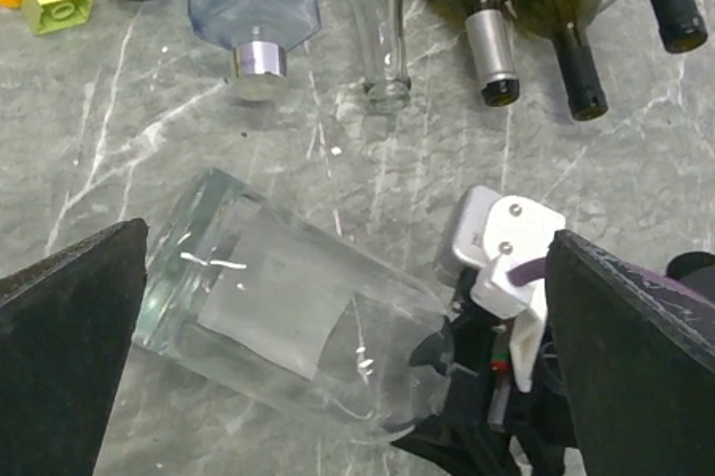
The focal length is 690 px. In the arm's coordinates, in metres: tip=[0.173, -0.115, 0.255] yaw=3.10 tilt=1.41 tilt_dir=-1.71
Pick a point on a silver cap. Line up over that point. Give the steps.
Silver cap: at (258, 58)
Spot straight below the gripper: (108, 400)
Gap right in the image ≈ 0.037 m
Gap up in the image ≈ 0.184 m
Image right, in the arm's axes = (cos(yaw), sin(yaw)) = (cos(3.10), sin(3.10)) = (-0.999, 0.042)
Image up, in the arm's axes = (-sin(yaw), cos(yaw)) = (-0.042, -0.999)
Move = gap right · image right + gap up · image up = 0.037 · (-0.999, 0.042) + 0.184 · (-0.042, -0.999) = (-0.045, -0.182) m
Goal = tip + move = (0.173, -0.115) + (-0.045, -0.182) = (0.128, -0.297) m
Length of the move = √((-0.045)² + (-0.182)²) = 0.187 m
Lined up before the move (within 0.02 m)? 0.187 ≥ 0.02, so no
